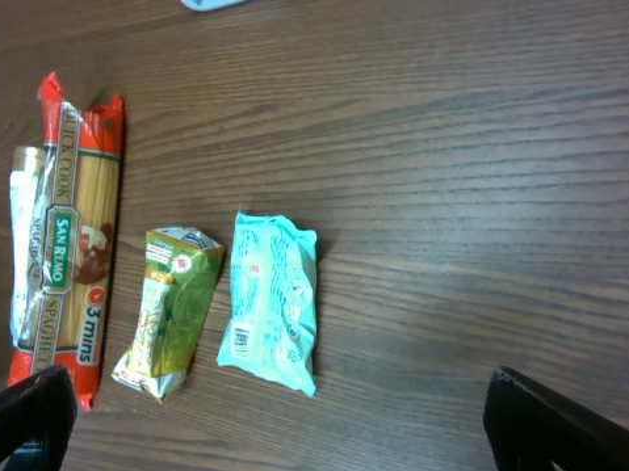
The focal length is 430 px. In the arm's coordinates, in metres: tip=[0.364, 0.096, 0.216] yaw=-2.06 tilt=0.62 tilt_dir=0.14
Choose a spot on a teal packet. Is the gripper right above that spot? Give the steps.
Teal packet: at (271, 332)
Spot straight below the gripper: (401, 301)
Offset right in the image ~ -0.091 m
Offset up in the image ~ -0.025 m
Image right, in the arm's axes = (cos(yaw), sin(yaw)) = (cos(-2.06), sin(-2.06)) = (-0.470, -0.883)
Image up, in the arm's axes = (-sin(yaw), cos(yaw)) = (0.883, -0.470)
Move = offset right * image right + offset up * image up = -0.091 * (-0.470, -0.883) + (-0.025) * (0.883, -0.470) = (0.021, 0.092) m
New position = tip + move = (0.364, 0.096) + (0.021, 0.092) = (0.385, 0.188) m
Length of the move = sqrt(0.021**2 + 0.092**2) = 0.094 m
Lined up (within 0.02 m)? 0.094 >= 0.02, so no
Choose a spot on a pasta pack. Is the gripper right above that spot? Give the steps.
Pasta pack: at (66, 176)
Spot straight below the gripper: (401, 301)
Offset right in the image ~ -0.281 m
Offset up in the image ~ 0.103 m
Image right, in the arm's axes = (cos(yaw), sin(yaw)) = (cos(-2.06), sin(-2.06)) = (-0.470, -0.883)
Image up, in the arm's axes = (-sin(yaw), cos(yaw)) = (0.883, -0.470)
Move = offset right * image right + offset up * image up = -0.281 * (-0.470, -0.883) + 0.103 * (0.883, -0.470) = (0.223, 0.200) m
New position = tip + move = (0.364, 0.096) + (0.223, 0.200) = (0.587, 0.296) m
Length of the move = sqrt(0.223**2 + 0.200**2) = 0.300 m
Lined up (within 0.02 m)? 0.300 >= 0.02, so no
